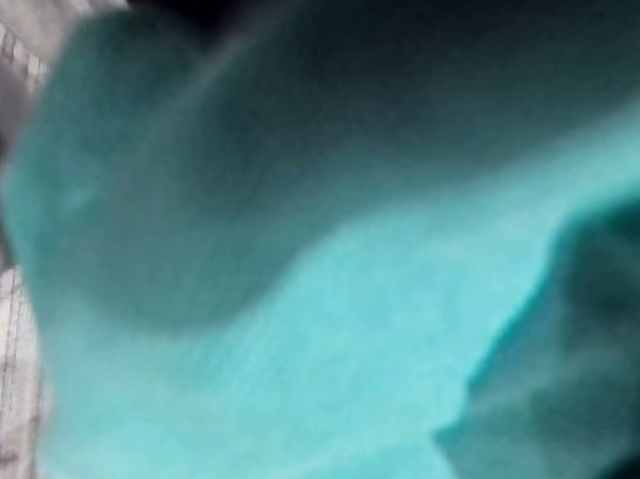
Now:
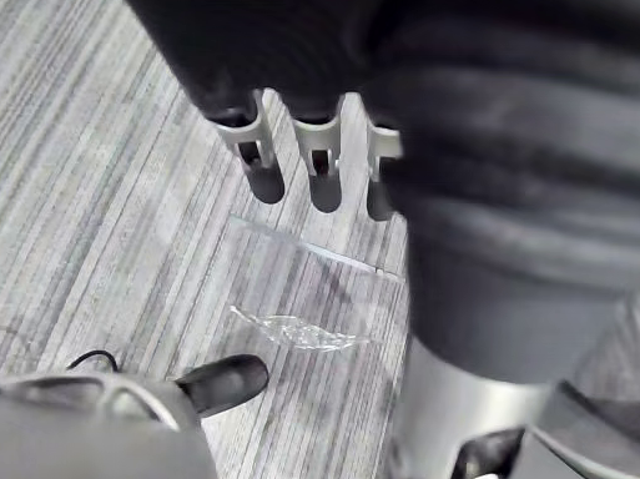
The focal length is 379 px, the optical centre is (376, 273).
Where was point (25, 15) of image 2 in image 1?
out of view
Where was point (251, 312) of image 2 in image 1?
out of view
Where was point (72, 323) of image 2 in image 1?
out of view
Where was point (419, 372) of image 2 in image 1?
moved
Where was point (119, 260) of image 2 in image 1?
out of view
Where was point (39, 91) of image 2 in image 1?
out of view
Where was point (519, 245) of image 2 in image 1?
moved
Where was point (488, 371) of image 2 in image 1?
moved
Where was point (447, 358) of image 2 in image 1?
moved
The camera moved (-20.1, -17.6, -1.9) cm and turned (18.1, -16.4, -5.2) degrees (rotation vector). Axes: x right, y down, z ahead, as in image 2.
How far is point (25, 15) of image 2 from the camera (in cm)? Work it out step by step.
Match in image 1: out of view, so can't triangulate
Depth ≈ 56.7 cm
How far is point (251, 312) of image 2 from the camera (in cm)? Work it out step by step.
Match in image 1: out of view, so can't triangulate
Depth ≈ 58.2 cm
